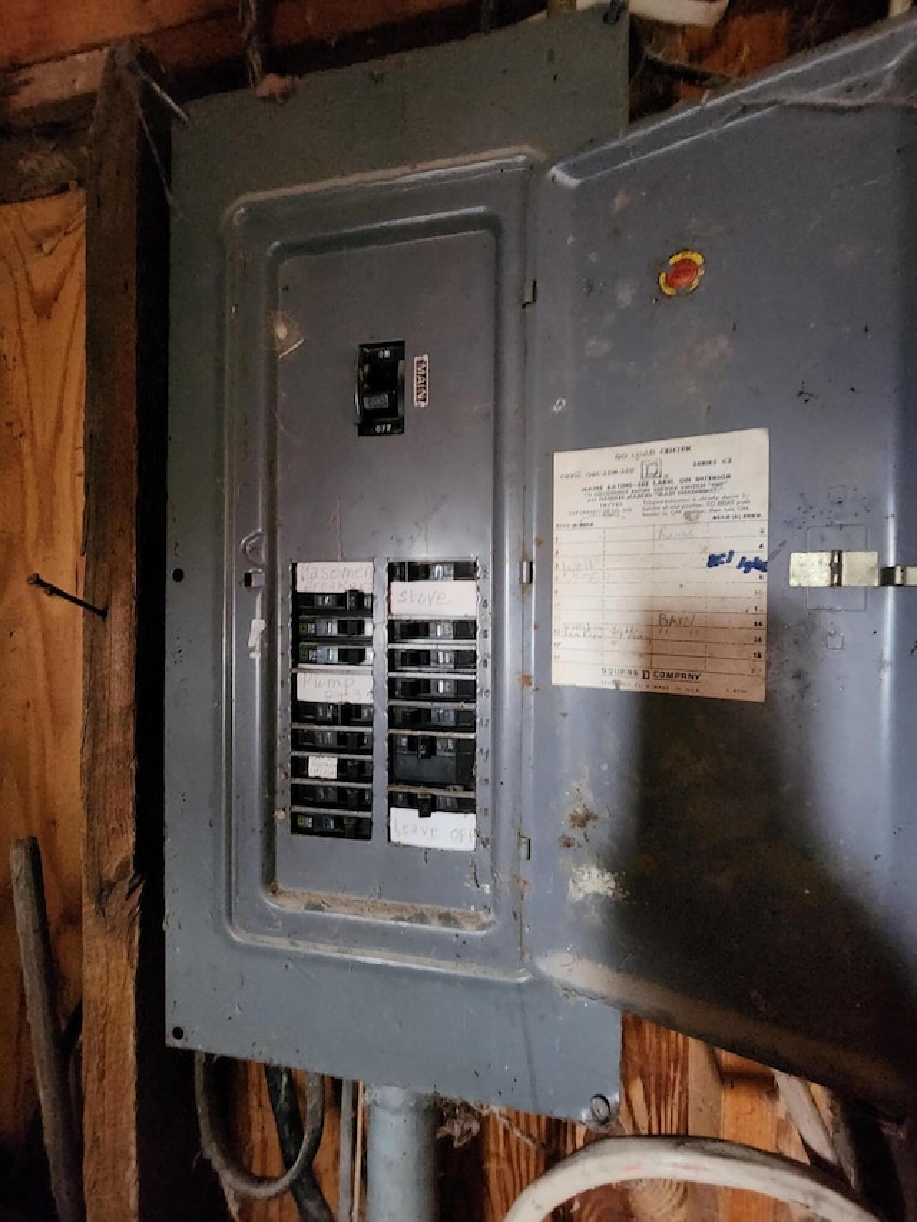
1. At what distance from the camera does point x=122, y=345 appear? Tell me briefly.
Close to 24 inches.
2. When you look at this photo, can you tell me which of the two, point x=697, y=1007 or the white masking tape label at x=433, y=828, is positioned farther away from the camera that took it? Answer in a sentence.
It's the white masking tape label at x=433, y=828.
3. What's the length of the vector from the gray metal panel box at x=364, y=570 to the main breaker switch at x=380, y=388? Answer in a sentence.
They're about 5 inches apart.
